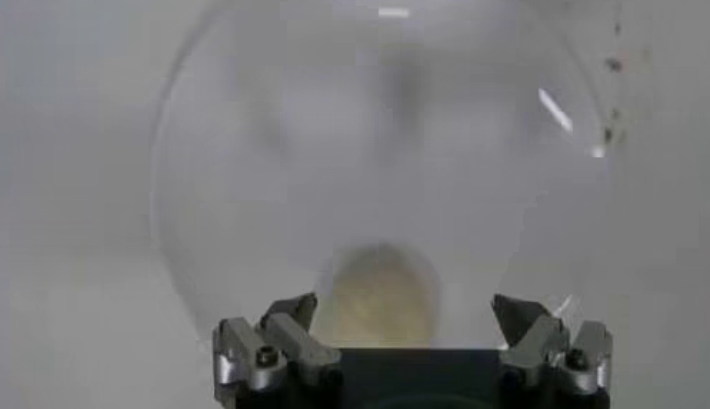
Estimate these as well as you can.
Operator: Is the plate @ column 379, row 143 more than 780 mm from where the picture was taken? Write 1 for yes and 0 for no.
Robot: 0
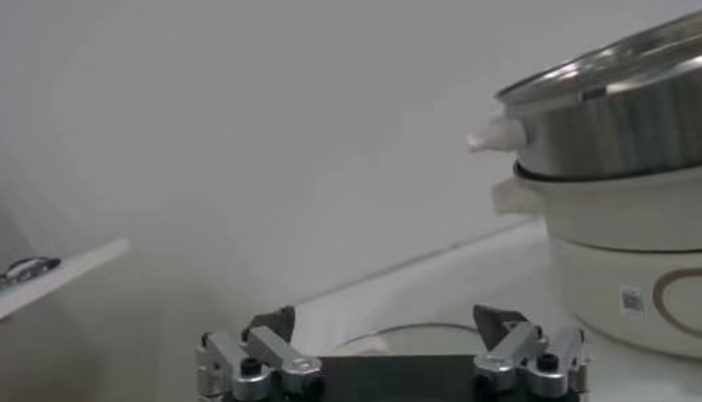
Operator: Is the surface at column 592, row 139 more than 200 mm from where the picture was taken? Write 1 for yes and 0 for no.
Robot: 1
